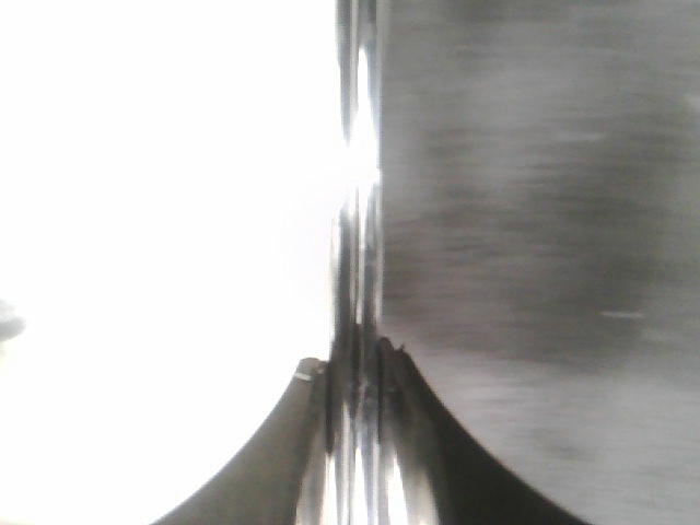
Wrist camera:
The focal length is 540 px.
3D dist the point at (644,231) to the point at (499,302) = 4.6cm
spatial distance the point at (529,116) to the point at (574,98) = 1.3cm
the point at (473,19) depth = 14.8cm
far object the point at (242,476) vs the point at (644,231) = The point at (644,231)
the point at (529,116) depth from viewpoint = 15.2cm
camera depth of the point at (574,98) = 15.1cm
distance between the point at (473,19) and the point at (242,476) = 12.9cm
